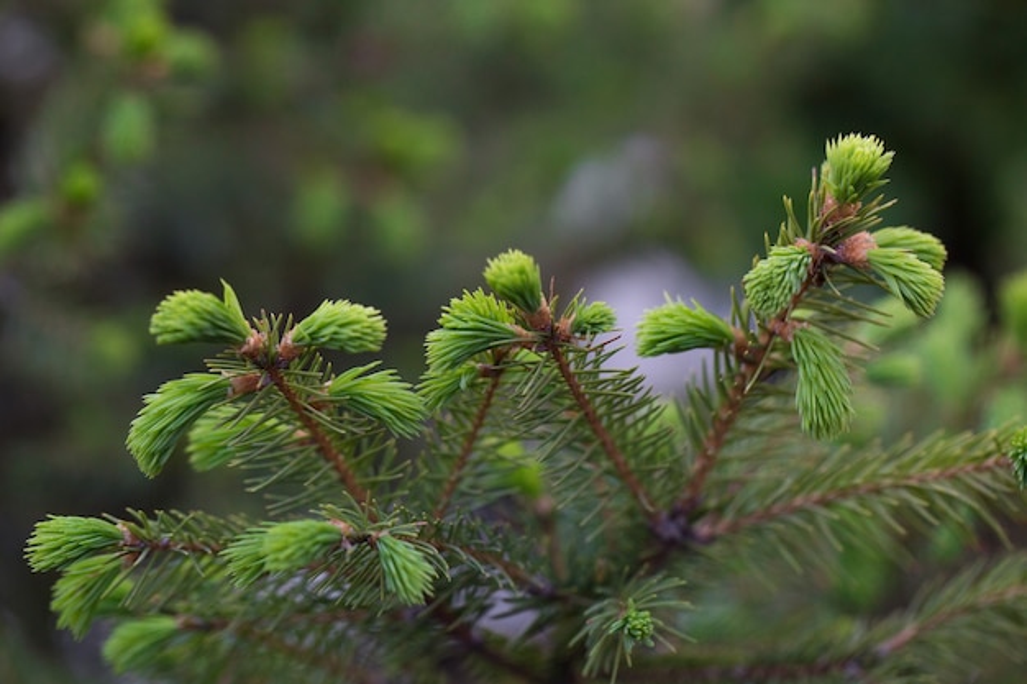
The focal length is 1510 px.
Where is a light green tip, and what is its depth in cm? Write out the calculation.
Location: (855, 166)
Opposite edges: (830, 194), (878, 140)
Size in the image = sqrt((878 - 830)^2 + (194 - 140)^2) = 72 px
Real size: about 1.8 cm
Distance = focal length * real size / size in the image = 1510 * 1.8 / 72 = 37.8 cm
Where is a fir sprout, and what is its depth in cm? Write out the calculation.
Location: (821, 384)
Opposite edges: (811, 327), (830, 437)
Size in the image = sqrt((830 - 811)^2 + (437 - 327)^2) = 112 px
Real size: about 2.8 cm
Distance = focal length * real size / size in the image = 1510 * 2.8 / 112 = 37.8 cm
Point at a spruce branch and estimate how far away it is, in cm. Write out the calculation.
Location: (871, 484)
Opposite edges: (698, 524), (1006, 461)
Size in the image = sqrt((1006 - 698)^2 + (524 - 461)^2) = 314 px
Real size: about 9.0 cm
Distance = focal length * real size / size in the image = 1510 * 9.0 / 314 = 43.3 cm
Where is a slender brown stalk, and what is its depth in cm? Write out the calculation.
Location: (840, 496)
Opposite edges: (696, 532), (1004, 456)
Size in the image = sqrt((1004 - 696)^2 + (532 - 456)^2) = 317 px
Real size: about 9.1 cm
Distance = focal length * real size / size in the image = 1510 * 9.1 / 317 = 43.3 cm
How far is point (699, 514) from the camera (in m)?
0.433
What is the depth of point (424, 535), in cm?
39.0
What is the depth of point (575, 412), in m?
0.407
